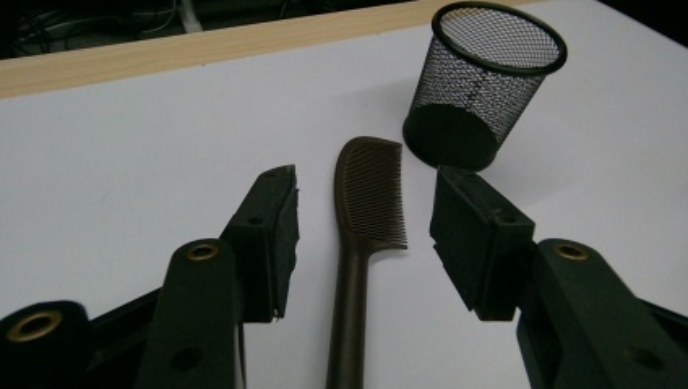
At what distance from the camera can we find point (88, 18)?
4.745ft

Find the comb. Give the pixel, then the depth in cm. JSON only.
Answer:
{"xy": [367, 219], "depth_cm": 24.0}

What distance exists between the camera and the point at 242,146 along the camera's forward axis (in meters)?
0.28

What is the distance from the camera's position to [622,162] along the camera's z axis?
0.32 meters

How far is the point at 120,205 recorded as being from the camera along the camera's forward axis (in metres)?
0.23

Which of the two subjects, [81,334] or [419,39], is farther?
[419,39]

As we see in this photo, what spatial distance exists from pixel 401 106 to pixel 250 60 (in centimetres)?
15.8

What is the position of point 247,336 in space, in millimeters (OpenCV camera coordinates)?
(-54, 78, 194)

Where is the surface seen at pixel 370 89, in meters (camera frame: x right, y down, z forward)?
(0.026, -0.103, 0.345)

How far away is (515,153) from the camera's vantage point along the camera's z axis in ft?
1.02

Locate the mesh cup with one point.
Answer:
[482, 81]

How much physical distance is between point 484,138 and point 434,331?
143 mm

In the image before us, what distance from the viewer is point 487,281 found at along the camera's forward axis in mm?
82

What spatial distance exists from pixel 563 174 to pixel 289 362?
10.58 inches

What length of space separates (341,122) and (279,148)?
0.06 metres

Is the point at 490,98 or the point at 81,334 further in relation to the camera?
the point at 490,98

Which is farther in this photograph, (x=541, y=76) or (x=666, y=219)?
(x=666, y=219)

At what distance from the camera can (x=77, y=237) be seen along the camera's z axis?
217mm

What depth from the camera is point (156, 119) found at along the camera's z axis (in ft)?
0.94
